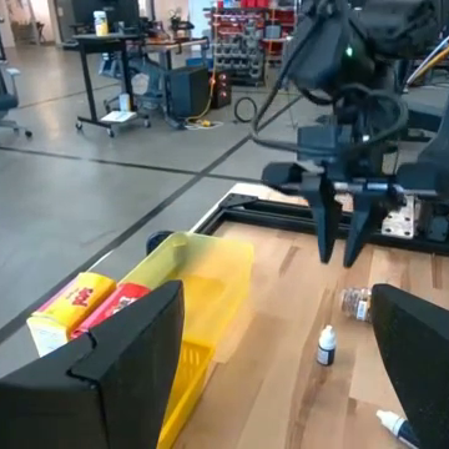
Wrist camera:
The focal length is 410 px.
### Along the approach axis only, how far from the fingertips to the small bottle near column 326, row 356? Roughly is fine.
27 centimetres.

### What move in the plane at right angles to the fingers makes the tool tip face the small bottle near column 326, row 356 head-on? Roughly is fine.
8 centimetres to the right, 23 centimetres down.

